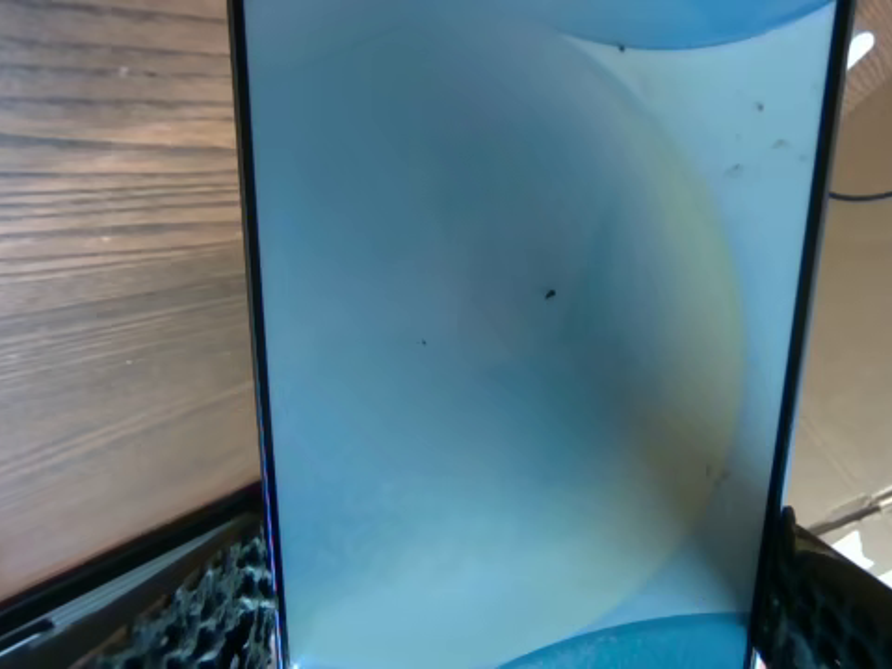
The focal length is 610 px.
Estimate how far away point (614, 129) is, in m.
0.072
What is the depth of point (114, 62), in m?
0.127
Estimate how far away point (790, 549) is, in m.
0.083
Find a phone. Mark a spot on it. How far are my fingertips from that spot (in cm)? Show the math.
Where the fingertips would meet: at (523, 549), depth ~ 9.5 cm
Phone: at (534, 164), depth ~ 7.3 cm
Ahead = object depth - fingertip depth = 7.3 - 9.5 = -2.2 cm
Right of the fingertips ~ 0.2 cm
Down from the fingertips ~ -5.4 cm
Distance = sqrt(ahead**2 + right**2 + down**2) = sqrt((-2.2)**2 + 0.2**2 + (-5.4)**2) = 5.8 cm
